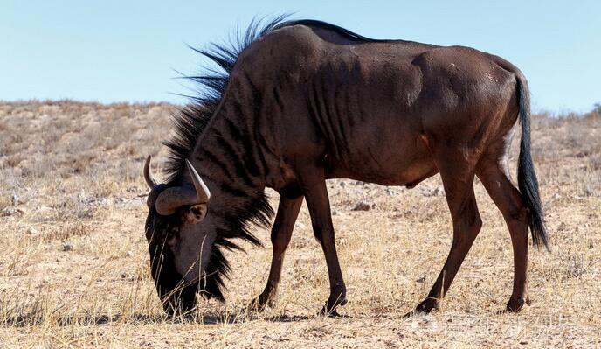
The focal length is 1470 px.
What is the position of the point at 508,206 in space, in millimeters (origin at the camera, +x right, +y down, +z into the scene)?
(1729, 268, 12187)

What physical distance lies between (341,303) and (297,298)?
1.46 meters

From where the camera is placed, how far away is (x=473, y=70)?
11.8 meters

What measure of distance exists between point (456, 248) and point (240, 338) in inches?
118

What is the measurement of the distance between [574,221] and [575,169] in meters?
10.8

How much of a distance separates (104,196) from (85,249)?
8.25 m

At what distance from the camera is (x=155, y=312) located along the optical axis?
11.7 m

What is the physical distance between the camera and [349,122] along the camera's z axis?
1223 cm

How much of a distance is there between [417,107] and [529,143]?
146cm

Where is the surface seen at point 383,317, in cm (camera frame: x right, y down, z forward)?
(65, 112, 1152)

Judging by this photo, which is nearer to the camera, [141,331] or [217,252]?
[141,331]

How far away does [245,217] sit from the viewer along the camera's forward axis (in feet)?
42.5

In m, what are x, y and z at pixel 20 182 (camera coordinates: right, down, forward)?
(-5.56, 0.16, 29.19)

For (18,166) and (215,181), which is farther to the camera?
(18,166)

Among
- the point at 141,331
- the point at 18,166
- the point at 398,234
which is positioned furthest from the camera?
the point at 18,166

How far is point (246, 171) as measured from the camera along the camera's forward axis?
42.1 feet

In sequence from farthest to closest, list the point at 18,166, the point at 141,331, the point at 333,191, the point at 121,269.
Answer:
the point at 18,166
the point at 333,191
the point at 121,269
the point at 141,331

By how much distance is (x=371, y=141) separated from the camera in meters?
12.1

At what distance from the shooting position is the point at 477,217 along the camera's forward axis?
12.5 meters

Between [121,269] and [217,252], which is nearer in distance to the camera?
[217,252]

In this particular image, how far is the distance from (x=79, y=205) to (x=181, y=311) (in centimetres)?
1103

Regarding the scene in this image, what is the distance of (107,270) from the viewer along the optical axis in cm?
1568

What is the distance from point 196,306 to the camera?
11734 mm
